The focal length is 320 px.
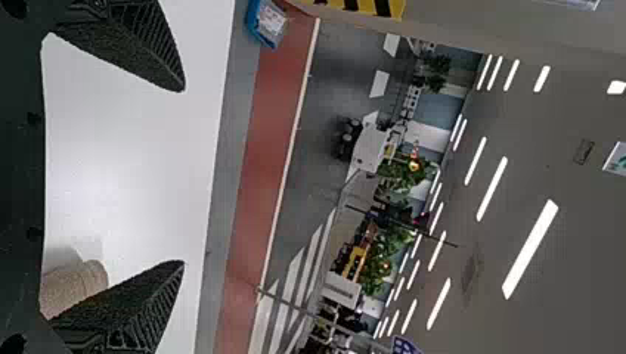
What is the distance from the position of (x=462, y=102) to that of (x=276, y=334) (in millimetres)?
12213

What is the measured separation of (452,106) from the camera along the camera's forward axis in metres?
13.692

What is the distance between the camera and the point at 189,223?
48.9 cm

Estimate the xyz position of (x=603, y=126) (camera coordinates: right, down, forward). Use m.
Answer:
(2.812, -0.482, 3.071)

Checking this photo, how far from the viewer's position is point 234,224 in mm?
2529

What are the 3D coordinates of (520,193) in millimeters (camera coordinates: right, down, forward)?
(2971, 262, 4549)

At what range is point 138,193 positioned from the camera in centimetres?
37.0

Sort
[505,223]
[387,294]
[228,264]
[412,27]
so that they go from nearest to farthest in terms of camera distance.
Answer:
[412,27] → [228,264] → [505,223] → [387,294]

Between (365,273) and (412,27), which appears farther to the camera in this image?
(365,273)

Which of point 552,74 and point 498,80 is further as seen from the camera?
point 498,80

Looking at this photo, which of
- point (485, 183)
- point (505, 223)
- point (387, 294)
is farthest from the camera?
point (387, 294)

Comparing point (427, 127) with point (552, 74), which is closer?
point (552, 74)

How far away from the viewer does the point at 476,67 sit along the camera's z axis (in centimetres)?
1308.3

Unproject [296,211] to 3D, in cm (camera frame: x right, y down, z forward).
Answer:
(-22.0, 46.2, 411.7)

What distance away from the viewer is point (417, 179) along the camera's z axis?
9221mm

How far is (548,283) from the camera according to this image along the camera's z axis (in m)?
3.113

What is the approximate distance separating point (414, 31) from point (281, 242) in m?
2.772

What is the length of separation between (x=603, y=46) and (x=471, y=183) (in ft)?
22.102

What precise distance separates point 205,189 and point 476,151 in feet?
29.838

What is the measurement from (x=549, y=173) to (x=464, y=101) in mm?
10772

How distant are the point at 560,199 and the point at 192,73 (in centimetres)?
416.1

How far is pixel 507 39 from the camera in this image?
1.656 m

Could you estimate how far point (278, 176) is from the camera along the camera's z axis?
3.130 metres
